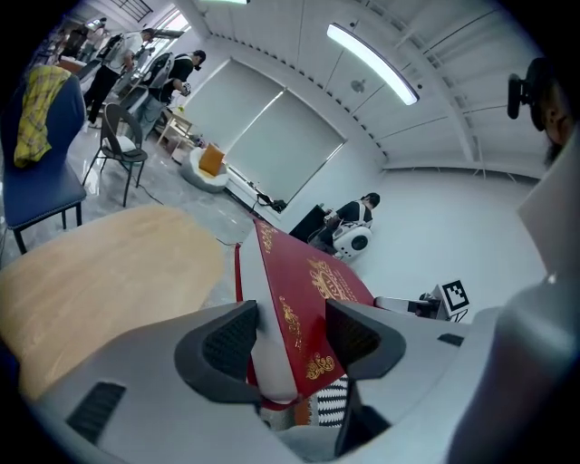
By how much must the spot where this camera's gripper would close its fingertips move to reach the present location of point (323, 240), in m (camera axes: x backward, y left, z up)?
(-1.538, -0.411, -0.018)

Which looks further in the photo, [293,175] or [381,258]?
[293,175]

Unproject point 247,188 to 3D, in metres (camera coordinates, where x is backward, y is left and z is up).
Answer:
(-2.658, 0.839, 0.959)

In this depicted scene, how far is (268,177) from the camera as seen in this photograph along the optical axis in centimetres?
275.6

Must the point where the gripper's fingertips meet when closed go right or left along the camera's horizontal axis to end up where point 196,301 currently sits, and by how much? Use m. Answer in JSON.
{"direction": "left", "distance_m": 0.321}

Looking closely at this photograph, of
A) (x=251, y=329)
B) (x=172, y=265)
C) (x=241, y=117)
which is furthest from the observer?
(x=241, y=117)

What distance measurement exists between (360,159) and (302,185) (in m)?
1.386

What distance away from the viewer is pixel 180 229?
0.552 meters

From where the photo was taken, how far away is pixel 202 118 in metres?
2.173

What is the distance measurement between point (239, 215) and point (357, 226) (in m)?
1.913

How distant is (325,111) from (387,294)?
3.273 m

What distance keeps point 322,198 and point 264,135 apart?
1796 mm

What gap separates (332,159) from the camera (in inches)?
99.69

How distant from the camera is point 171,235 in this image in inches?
19.26

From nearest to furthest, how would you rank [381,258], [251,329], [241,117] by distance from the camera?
[251,329]
[381,258]
[241,117]

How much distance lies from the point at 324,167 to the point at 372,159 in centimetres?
112.1

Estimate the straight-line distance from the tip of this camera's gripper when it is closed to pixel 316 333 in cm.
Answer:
3.2

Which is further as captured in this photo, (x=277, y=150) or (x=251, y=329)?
(x=277, y=150)

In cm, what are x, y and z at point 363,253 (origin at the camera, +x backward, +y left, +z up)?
(-179.0, -106.0, -26.2)

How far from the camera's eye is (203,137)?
2.276 m

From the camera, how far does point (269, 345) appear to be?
0.075 metres

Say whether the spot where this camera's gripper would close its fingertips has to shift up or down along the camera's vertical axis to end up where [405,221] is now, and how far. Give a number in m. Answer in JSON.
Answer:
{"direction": "up", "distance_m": 0.230}

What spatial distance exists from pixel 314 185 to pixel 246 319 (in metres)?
2.889

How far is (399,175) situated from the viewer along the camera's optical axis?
207.6 centimetres

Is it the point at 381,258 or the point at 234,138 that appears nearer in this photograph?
the point at 381,258

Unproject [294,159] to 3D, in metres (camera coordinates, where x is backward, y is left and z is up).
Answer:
(-2.641, -0.127, 1.585)

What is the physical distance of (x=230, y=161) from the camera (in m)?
2.600
